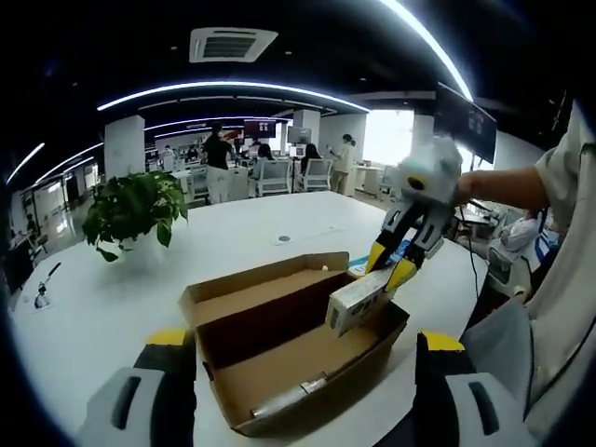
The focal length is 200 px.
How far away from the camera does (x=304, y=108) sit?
5197 millimetres

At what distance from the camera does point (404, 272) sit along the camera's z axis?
211 millimetres

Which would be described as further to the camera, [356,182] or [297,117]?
[297,117]

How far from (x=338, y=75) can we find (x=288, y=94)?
60.56 inches

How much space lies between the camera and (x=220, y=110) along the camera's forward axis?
15.499 ft

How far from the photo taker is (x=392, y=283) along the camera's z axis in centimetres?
21.7

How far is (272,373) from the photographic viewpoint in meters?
0.255

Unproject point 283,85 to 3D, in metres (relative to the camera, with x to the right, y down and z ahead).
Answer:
(-0.526, -3.461, 3.256)

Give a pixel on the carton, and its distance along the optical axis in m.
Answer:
(358,300), 0.201 m

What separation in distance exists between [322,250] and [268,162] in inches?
92.97

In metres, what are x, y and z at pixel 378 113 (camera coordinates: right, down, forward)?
(1.970, -3.607, 4.325)

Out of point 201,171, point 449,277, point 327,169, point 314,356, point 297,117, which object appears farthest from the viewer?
point 297,117

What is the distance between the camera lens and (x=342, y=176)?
368.5 centimetres

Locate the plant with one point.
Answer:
[135,209]

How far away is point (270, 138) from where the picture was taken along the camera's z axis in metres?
3.017

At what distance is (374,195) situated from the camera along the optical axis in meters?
4.509

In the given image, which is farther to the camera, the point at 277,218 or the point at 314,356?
the point at 277,218

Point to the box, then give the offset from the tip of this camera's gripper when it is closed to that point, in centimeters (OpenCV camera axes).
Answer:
(279, 372), offset (-4.1, 15.3, 13.3)

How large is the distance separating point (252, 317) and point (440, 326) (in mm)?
393

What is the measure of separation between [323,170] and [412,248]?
313.9 centimetres
